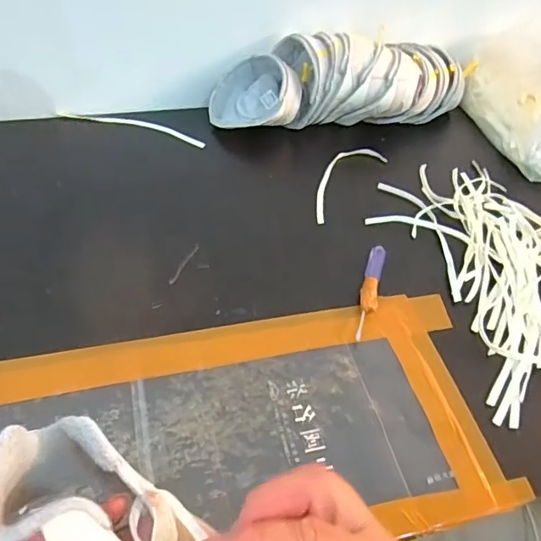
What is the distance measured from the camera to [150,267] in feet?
1.67

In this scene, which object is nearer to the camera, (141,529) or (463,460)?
(141,529)

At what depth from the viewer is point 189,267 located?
0.51 m

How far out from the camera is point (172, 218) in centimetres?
56.0

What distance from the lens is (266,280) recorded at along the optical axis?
1.655 ft

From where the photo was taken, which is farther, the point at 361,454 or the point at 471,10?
the point at 471,10

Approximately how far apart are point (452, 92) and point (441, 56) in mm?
55

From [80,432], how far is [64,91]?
542 mm

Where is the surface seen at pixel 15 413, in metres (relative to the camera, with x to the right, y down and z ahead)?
(-0.202, 0.114, 0.399)

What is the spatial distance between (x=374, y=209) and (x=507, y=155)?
23.9cm

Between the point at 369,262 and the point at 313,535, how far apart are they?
1.164 feet

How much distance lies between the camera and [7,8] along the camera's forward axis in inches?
23.34

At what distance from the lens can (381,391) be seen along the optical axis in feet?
1.43

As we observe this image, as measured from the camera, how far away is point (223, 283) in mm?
502

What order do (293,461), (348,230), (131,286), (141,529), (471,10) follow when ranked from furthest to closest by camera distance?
(471,10) → (348,230) → (131,286) → (293,461) → (141,529)

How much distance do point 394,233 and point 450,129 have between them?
277 mm

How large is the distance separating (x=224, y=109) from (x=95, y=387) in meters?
0.43

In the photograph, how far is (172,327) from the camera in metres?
0.47

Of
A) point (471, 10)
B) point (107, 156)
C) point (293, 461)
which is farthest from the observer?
point (471, 10)

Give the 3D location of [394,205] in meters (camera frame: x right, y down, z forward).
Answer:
(0.151, -0.079, 0.611)

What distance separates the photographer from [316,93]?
665 mm

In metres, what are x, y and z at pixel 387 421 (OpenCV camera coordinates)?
(0.097, 0.125, 0.417)

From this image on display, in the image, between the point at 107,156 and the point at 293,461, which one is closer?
the point at 293,461
